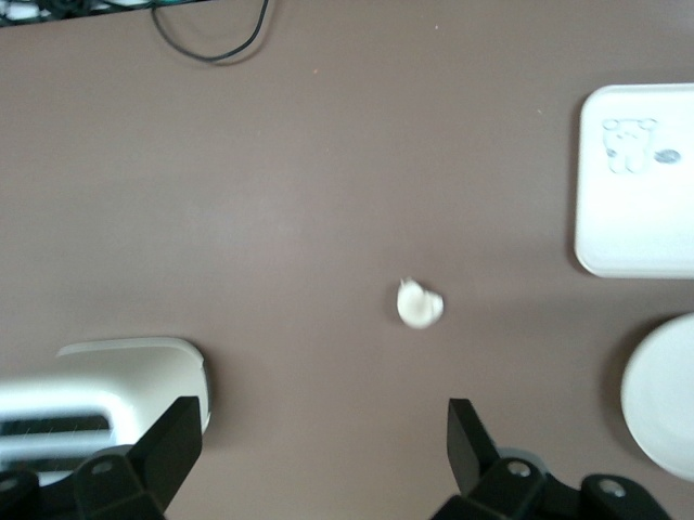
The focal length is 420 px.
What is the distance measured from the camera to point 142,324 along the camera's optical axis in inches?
22.20

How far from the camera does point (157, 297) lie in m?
0.56

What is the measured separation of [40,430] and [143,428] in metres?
0.13

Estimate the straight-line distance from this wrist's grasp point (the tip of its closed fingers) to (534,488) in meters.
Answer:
0.09

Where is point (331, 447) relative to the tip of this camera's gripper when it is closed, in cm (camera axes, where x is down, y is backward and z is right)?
(18.0, -38.9, -1.5)

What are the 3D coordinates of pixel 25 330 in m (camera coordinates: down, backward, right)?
(0.092, -0.580, -0.452)

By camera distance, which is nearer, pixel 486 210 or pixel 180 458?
pixel 180 458

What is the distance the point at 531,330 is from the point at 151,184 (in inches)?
20.54

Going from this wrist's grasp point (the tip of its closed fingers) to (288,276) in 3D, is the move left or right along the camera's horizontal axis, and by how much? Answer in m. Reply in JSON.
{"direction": "left", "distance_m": 0.069}

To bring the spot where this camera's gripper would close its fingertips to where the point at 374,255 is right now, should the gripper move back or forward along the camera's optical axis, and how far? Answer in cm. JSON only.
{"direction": "forward", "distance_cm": 36.5}

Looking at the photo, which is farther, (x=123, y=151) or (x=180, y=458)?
(x=123, y=151)

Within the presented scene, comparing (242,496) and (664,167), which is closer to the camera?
(664,167)

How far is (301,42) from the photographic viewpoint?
0.52m

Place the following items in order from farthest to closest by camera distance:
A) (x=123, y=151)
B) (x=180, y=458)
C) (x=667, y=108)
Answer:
(x=123, y=151), (x=667, y=108), (x=180, y=458)

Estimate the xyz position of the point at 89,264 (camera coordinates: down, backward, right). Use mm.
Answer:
(0, -564, -353)

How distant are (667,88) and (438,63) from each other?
264mm

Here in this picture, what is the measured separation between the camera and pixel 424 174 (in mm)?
517

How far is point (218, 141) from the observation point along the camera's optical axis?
53.6cm

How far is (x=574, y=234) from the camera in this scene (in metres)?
0.51

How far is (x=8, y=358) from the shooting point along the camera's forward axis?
58.5 cm

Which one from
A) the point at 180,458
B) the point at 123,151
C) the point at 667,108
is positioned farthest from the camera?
the point at 123,151

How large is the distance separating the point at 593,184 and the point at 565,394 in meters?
0.26

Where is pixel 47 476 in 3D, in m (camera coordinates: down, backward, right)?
(0.220, -0.434, -0.315)

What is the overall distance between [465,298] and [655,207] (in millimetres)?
245

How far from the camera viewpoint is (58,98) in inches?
21.66

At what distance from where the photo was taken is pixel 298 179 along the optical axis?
1.741ft

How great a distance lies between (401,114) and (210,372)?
0.41m
